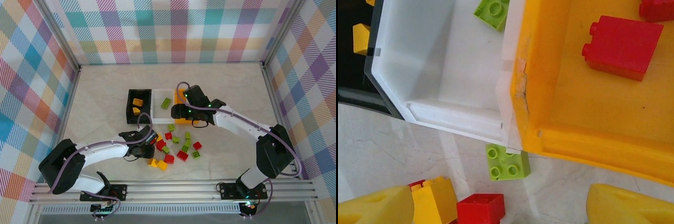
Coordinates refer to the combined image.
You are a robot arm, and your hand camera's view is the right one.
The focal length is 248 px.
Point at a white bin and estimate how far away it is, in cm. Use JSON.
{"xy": [441, 110], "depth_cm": 20.8}
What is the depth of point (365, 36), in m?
0.269
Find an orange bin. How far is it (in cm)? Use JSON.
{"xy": [599, 142], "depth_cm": 15.5}
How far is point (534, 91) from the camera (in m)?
0.154
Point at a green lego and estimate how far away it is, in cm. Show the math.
Position in the image: (507, 162)
Edge pixels: (488, 163), (528, 159)
Span in the image = √((528 − 488)² + (163 − 159)²) = 40 px
Actual span ≈ 3.5 cm
Distance from the camera = focal length × actual span / span in the image = 248 × 3.5 / 40 = 21.7 cm
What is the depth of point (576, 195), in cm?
20.1
